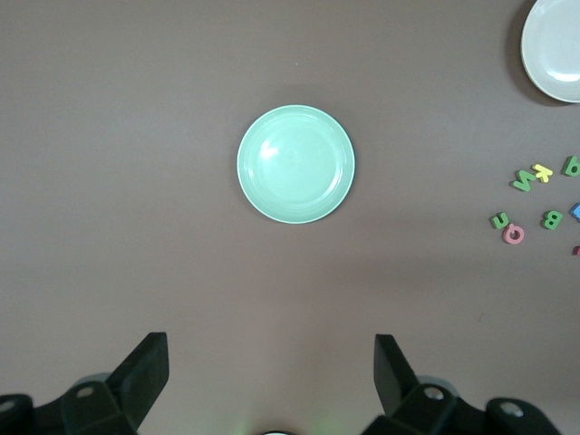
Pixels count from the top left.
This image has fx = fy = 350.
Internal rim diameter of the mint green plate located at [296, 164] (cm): 18.9
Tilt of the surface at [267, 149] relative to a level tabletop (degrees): 3
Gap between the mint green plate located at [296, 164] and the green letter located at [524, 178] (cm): 28.2
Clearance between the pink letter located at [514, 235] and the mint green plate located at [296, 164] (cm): 29.1
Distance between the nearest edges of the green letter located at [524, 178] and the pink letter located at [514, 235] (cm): 6.1
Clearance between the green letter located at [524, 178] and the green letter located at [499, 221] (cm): 4.6
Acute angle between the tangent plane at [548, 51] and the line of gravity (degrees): 86
